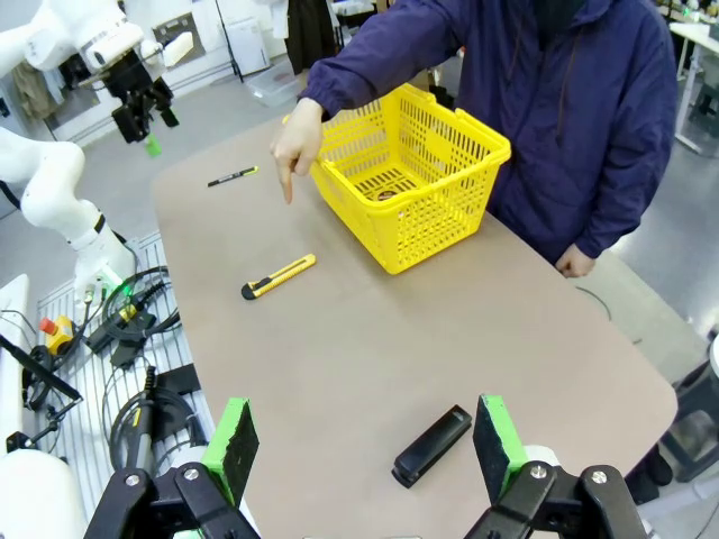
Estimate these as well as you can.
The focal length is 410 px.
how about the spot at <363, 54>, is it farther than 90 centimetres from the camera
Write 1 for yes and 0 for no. 0
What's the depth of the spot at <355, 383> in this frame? 56.9 centimetres.
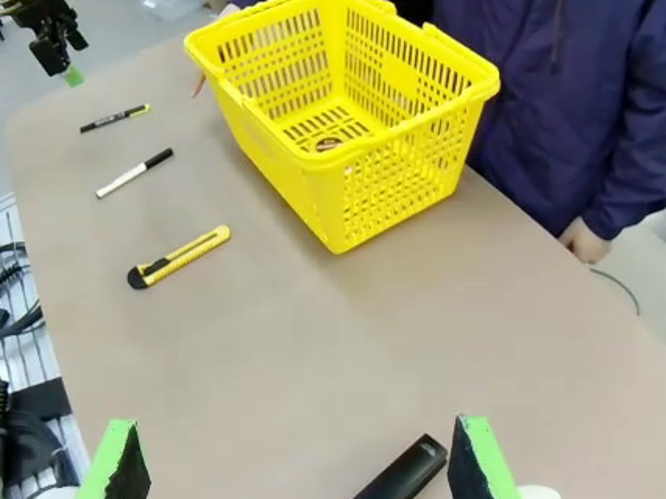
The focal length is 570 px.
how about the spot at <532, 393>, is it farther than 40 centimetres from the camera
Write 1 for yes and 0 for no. 1
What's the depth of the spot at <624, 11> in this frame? 53.3 centimetres.
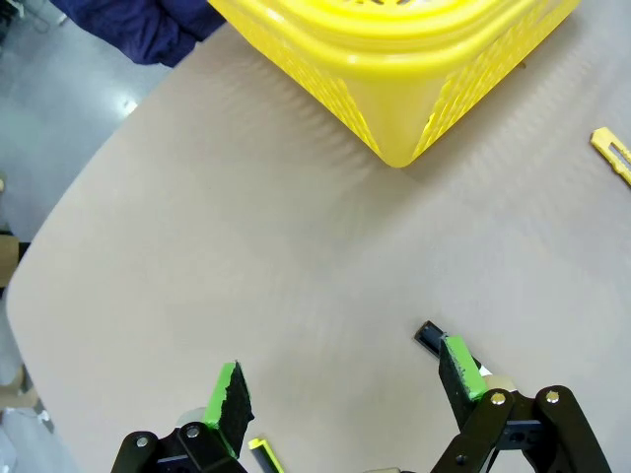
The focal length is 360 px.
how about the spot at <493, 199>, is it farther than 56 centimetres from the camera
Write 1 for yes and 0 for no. 0
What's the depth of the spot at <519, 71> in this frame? 24.1 centimetres.
